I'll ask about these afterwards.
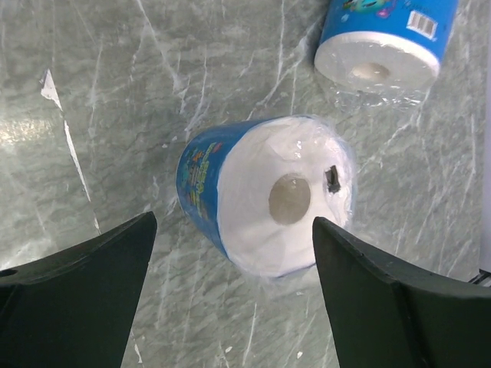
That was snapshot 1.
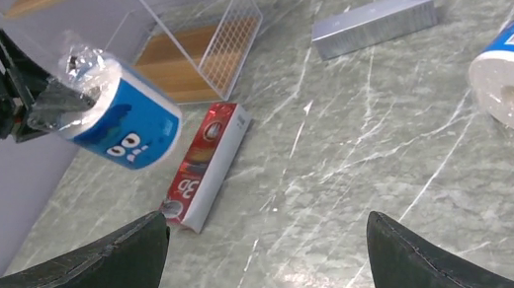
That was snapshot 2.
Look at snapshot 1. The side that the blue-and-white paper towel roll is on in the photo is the right.
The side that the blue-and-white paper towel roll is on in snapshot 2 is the left.
